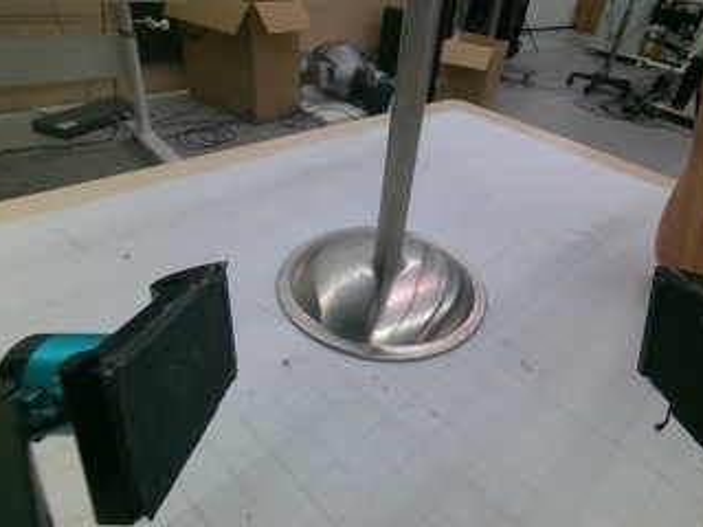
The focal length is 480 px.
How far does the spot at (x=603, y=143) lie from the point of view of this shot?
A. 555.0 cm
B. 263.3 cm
B.
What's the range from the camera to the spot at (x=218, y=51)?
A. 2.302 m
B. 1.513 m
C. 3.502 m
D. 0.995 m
A.
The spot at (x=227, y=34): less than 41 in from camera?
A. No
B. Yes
A.
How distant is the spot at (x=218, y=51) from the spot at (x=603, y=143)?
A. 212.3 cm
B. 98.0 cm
A.
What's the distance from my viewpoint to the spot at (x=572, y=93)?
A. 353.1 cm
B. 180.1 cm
A.
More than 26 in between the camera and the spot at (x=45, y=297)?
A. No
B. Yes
A.
